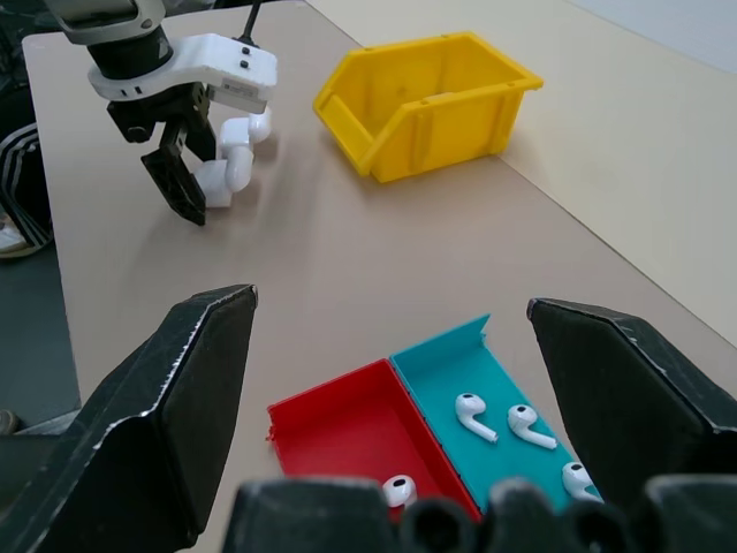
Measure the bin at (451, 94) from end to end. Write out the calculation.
True size ≈ 18.5 cm
Opposite edges: (327, 127), (533, 73)
Size in pixels = √((533 − 327)² + (127 − 73)²) = 213 px
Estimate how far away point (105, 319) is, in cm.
30.2
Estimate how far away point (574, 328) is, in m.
0.084
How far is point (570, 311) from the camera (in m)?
0.086
